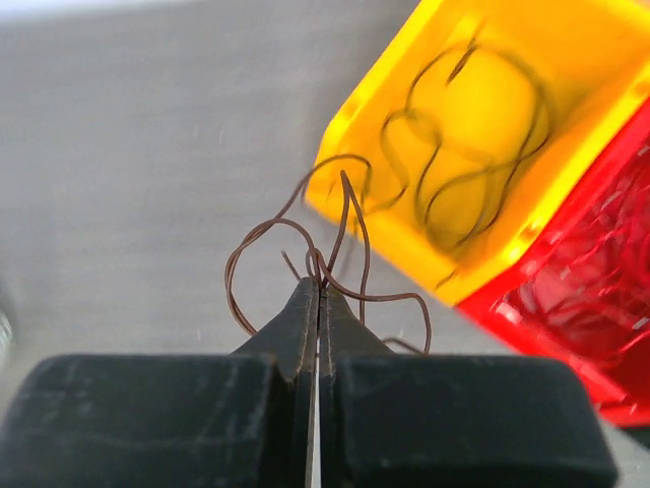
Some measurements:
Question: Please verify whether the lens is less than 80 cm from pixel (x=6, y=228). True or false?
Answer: True.

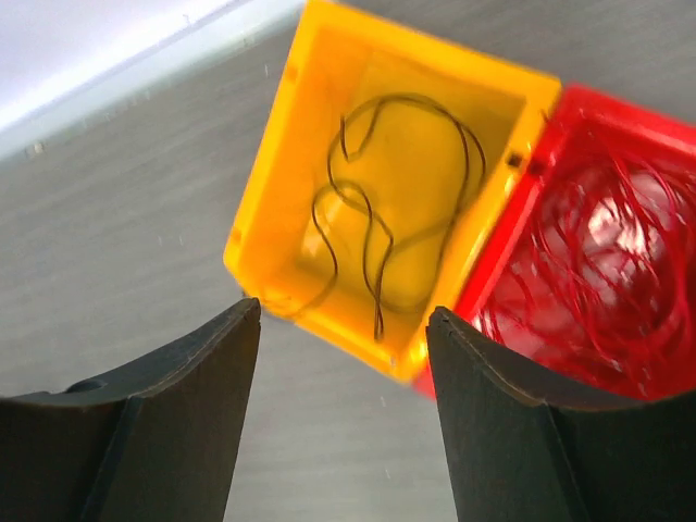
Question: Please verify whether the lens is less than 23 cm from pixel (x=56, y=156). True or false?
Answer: False.

